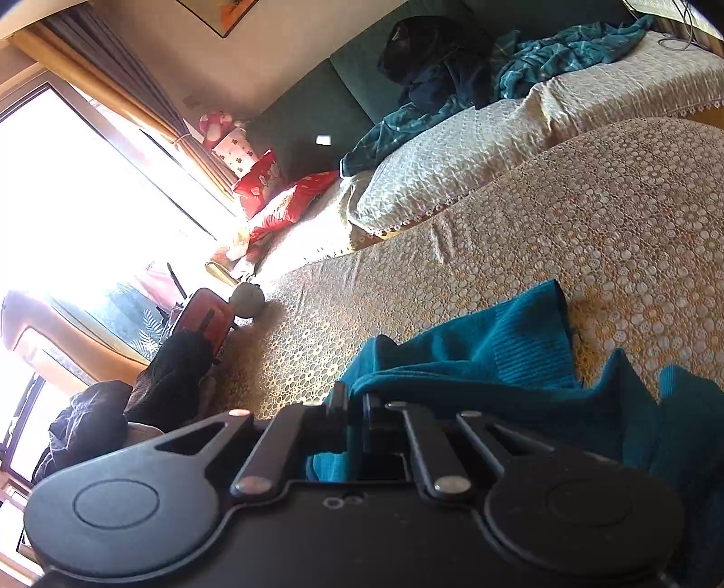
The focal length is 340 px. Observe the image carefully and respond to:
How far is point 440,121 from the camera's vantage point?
3.265 ft

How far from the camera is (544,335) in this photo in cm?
25.8

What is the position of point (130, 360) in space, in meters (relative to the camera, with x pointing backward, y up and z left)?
(-0.995, -0.181, 0.799)

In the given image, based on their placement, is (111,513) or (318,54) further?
(318,54)

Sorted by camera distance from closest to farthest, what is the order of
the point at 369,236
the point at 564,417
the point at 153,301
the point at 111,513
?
1. the point at 111,513
2. the point at 564,417
3. the point at 369,236
4. the point at 153,301

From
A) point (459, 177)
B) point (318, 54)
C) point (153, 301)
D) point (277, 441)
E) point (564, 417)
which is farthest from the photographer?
point (153, 301)

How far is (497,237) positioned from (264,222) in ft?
3.602

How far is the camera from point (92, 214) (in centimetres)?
132.2

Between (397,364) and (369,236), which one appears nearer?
(397,364)

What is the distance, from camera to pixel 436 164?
2.566ft

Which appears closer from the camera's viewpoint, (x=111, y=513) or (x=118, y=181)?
(x=111, y=513)

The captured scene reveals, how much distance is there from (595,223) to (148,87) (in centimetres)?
190.5

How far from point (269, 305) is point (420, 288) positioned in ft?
1.474

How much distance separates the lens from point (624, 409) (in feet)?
0.485

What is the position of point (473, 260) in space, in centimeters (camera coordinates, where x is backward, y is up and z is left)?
(-40.4, 6.2, -14.8)

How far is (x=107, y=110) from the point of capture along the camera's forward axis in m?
1.163

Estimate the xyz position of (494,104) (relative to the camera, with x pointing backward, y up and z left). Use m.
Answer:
(-0.799, 0.605, -0.411)

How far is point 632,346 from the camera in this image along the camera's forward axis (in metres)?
0.202

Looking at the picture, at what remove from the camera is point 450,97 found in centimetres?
92.5

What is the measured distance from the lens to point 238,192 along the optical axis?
128.0 cm

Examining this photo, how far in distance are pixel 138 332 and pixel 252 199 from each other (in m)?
1.789

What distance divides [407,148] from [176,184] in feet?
3.986

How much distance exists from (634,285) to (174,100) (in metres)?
2.140
